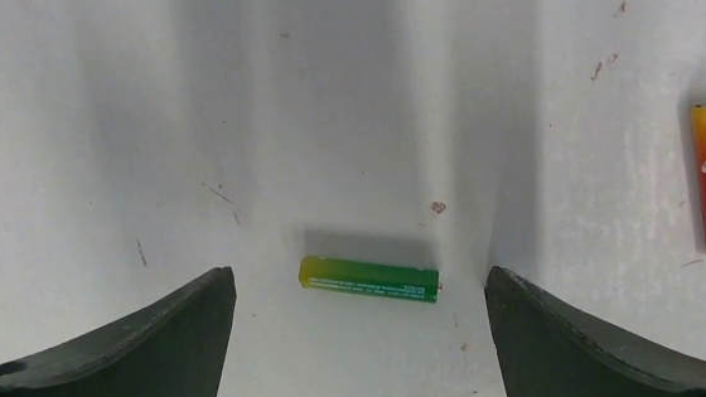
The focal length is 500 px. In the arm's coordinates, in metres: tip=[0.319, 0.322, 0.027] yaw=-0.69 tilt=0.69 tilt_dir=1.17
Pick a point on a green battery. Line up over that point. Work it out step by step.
Green battery: pixel (370, 279)
Where the gripper would land: (363, 275)
Error right in the picture ~ 0.002 m
Error up in the picture ~ -0.001 m
Picture right, in the arm's axes = (cos(yaw), sin(yaw)) = (cos(-0.69), sin(-0.69)) = (0.771, -0.637)
Picture up, in the arm's axes = (-sin(yaw), cos(yaw)) = (0.637, 0.771)
Move = error right * picture right + error up * picture up = 0.002 * (0.771, -0.637) + (-0.001) * (0.637, 0.771) = (0.001, -0.002) m
Target = tip + move = (0.319, 0.322) + (0.001, -0.002) = (0.320, 0.320) m
Length of the move = sqrt(0.001**2 + (-0.002)**2) = 0.002 m
Already lined up (within 0.02 m)? 0.002 < 0.02, so yes
